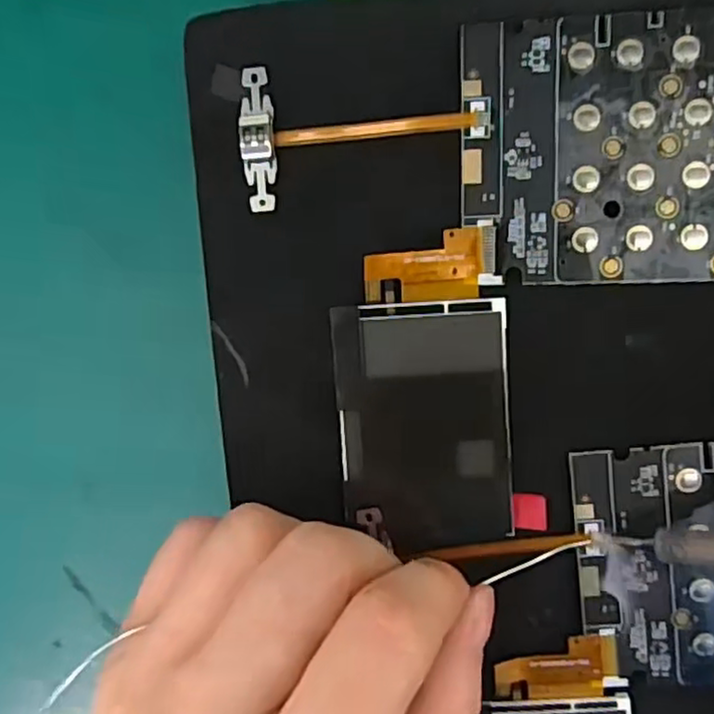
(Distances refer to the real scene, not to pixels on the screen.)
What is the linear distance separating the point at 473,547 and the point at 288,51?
13.5 cm

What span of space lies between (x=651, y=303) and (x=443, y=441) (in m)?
0.061

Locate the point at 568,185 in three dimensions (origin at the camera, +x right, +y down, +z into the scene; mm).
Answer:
(51, -41, 159)

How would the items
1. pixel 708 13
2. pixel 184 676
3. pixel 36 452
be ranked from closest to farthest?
1. pixel 184 676
2. pixel 708 13
3. pixel 36 452

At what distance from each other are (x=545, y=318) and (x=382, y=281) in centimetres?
4.1

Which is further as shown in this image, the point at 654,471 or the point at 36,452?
the point at 36,452

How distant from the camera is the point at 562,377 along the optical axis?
165mm

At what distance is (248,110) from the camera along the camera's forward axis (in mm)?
166

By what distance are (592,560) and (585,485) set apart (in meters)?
0.020

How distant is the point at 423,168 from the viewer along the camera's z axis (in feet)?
0.532

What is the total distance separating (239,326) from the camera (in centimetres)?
17.3

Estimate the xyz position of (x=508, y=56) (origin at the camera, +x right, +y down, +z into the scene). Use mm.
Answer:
(36, -71, 157)

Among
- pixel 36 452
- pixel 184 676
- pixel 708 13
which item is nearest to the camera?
pixel 184 676

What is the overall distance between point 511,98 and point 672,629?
13.7 centimetres

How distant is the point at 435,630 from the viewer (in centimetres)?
12.9

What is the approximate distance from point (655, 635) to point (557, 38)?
0.149 metres

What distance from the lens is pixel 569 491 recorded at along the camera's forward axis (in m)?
0.167

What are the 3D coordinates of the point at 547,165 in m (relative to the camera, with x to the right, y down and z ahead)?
(0.046, -0.046, 0.159)

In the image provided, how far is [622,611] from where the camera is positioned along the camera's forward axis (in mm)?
168

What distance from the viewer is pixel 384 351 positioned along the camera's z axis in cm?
16.7

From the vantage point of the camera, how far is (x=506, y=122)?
0.159 meters

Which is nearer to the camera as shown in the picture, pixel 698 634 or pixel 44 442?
pixel 698 634
